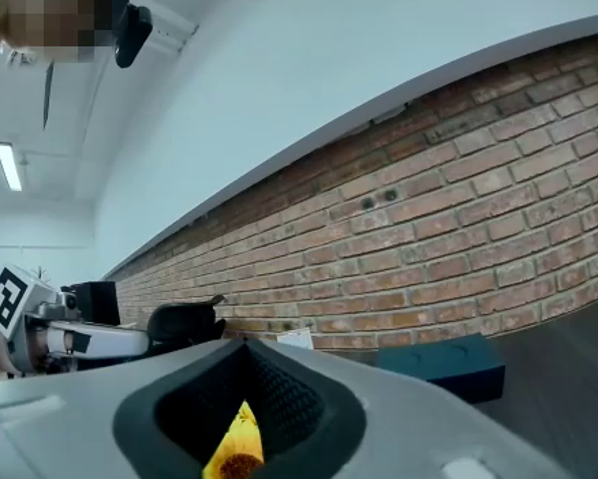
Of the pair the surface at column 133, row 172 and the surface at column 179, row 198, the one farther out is the surface at column 133, row 172.
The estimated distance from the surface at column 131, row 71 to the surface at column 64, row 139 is 134.4 centimetres.
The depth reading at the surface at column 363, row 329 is 62.1 centimetres.
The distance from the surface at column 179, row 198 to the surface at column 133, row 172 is 98.8 centimetres.
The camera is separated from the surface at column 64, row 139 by 133.1 centimetres.
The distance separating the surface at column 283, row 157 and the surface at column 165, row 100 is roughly 117.7 centimetres.
